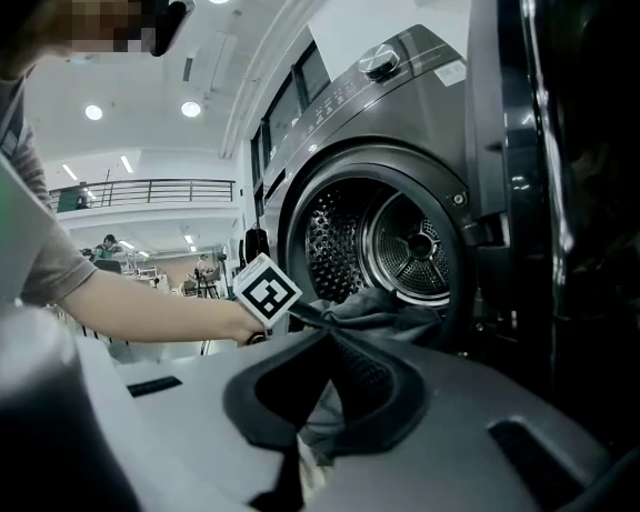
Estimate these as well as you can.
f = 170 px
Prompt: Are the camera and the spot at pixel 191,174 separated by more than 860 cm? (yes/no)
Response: no

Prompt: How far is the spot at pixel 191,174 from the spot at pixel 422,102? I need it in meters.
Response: 6.118 m

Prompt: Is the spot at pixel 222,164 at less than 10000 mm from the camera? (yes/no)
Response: yes

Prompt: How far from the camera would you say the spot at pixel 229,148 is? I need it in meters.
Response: 4.497 m

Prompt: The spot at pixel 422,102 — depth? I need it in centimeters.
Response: 13.3 cm

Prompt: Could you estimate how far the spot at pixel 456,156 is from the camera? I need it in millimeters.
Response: 126 mm

